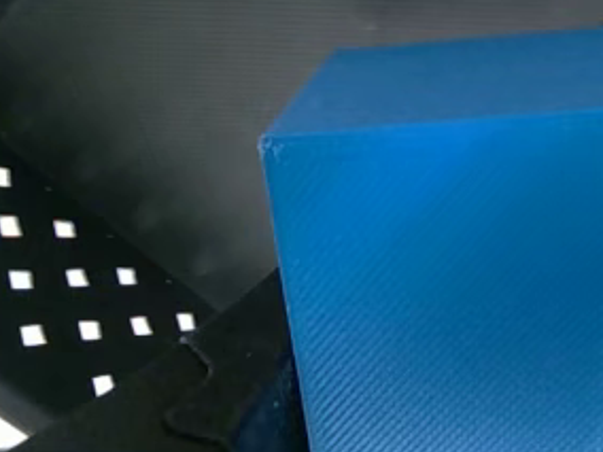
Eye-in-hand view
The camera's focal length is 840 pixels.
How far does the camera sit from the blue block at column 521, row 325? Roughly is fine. 7 centimetres
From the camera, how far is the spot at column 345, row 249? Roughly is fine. 7 centimetres
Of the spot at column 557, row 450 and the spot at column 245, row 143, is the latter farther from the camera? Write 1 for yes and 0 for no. 1
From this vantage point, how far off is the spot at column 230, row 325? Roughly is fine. 8 centimetres
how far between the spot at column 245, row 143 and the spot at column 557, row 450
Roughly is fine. 12 centimetres
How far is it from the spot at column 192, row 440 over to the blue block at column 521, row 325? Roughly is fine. 3 centimetres
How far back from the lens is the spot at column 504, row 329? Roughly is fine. 7 centimetres
